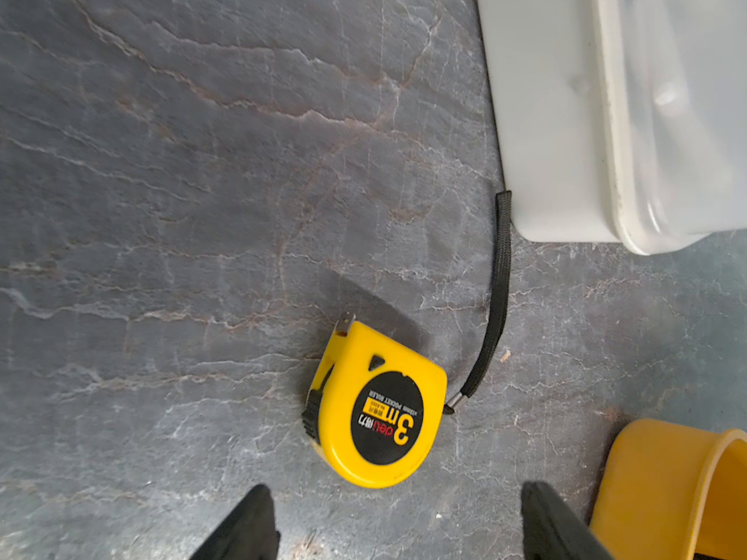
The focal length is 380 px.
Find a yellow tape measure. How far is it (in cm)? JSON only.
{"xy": [372, 416], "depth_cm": 14.7}
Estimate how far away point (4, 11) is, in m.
0.109
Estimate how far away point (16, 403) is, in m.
0.114
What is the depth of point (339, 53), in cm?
16.2
